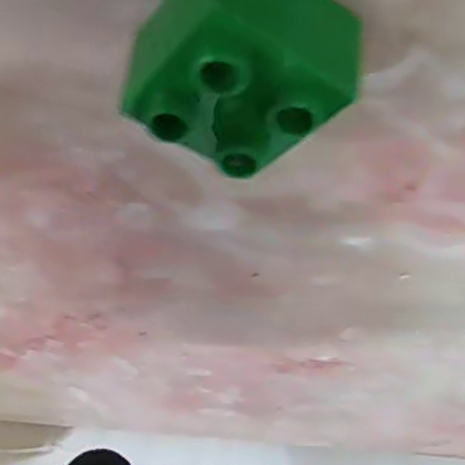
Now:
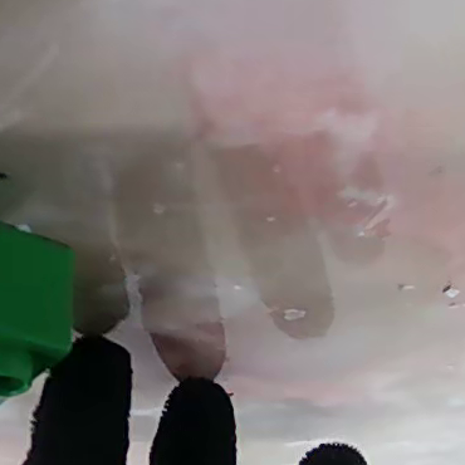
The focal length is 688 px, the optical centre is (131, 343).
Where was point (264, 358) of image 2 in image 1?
out of view
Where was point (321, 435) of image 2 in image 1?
out of view
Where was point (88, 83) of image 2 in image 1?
out of view
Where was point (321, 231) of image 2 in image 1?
out of view
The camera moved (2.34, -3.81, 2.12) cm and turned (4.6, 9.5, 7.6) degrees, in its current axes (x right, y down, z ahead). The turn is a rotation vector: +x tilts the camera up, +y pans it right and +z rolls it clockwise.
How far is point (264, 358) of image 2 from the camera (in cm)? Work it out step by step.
In image 1: out of view, so can't triangulate
Depth by eye ≈ 16.6 cm
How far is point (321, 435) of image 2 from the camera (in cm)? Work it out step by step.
In image 1: out of view, so can't triangulate
Depth by eye ≈ 22.0 cm
